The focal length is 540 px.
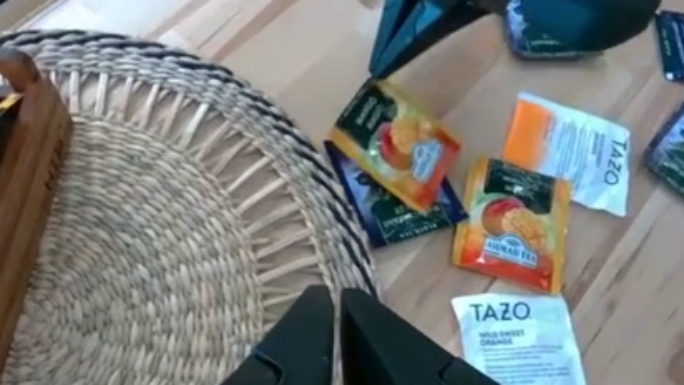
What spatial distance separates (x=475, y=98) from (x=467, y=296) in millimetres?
139

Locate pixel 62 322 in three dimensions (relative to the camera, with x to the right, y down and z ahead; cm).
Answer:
(-14.5, 6.7, 26.2)

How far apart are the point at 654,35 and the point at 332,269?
0.315 metres

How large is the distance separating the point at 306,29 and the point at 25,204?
21.5cm

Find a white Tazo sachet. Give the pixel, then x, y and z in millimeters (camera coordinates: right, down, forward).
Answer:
(523, 341), at (99, 82, 300)

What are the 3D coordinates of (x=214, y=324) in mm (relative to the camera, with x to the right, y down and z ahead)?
(-67, 69, 275)

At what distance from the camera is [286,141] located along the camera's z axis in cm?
33.0

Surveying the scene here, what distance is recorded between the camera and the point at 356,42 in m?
0.379

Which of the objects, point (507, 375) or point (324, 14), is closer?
point (507, 375)

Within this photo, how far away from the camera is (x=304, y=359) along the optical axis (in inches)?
2.82

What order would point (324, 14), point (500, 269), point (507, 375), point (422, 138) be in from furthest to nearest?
point (324, 14), point (422, 138), point (500, 269), point (507, 375)

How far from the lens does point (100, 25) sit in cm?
35.3

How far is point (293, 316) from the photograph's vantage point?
0.289ft

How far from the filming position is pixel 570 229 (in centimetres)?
34.1

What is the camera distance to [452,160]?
34.7 cm

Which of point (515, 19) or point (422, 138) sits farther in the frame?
point (515, 19)

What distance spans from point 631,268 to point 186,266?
0.862 feet

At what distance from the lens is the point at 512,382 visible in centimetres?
28.9
